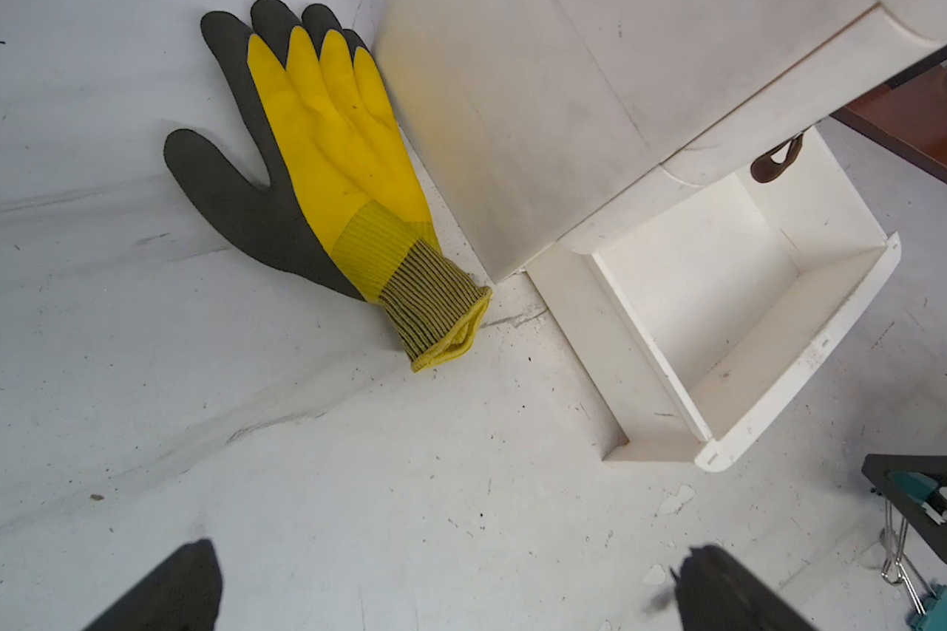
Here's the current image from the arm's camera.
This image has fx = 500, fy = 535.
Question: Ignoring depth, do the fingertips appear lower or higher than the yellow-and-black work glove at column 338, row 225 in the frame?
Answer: Lower.

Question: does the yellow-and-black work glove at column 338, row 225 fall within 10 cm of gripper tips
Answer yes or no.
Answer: No.

